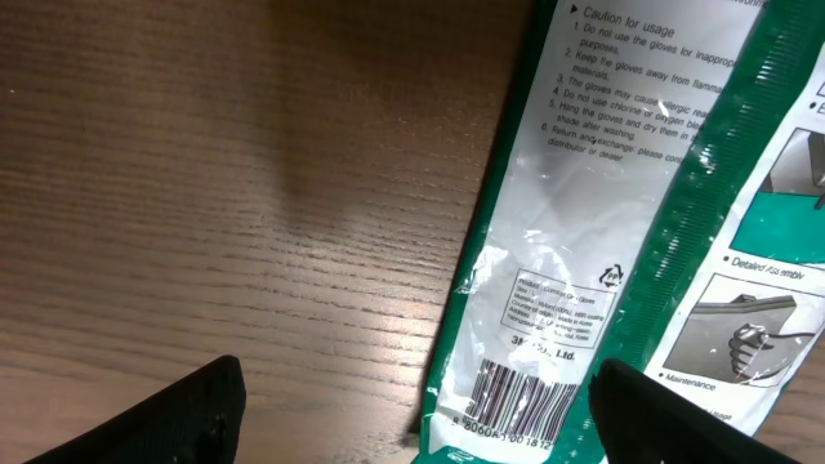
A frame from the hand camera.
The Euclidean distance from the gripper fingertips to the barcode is 0.08 meters.
